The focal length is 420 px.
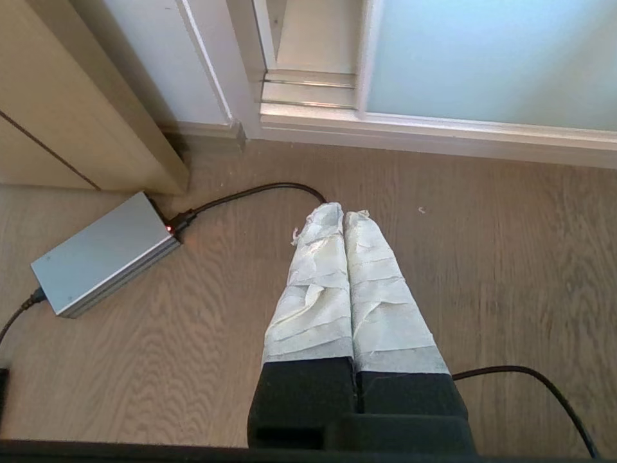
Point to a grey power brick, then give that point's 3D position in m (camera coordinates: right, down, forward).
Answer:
(103,264), at (-0.322, 0.052, 0.651)

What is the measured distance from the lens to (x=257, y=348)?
25.85 inches

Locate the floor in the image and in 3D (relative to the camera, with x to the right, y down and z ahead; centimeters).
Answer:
[530,271], at (35.9, 6.4, 69.1)

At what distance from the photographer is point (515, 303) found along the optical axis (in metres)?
0.675

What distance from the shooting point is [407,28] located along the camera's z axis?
1.686 ft

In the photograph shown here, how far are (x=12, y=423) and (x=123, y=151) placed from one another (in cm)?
45.8

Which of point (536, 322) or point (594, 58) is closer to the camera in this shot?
point (594, 58)

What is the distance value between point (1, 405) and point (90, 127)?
468mm

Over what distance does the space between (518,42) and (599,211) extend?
0.368 metres

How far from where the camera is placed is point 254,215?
72.8 cm

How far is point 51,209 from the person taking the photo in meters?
0.738

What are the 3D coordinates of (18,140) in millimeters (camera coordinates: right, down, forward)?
(-392, -123, 559)

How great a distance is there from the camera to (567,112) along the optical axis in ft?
2.083

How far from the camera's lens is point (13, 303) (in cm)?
68.6

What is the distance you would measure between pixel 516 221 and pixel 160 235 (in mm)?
585

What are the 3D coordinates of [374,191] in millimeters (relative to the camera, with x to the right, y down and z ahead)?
(113, -70, 739)

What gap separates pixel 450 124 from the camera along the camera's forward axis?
27.37 inches
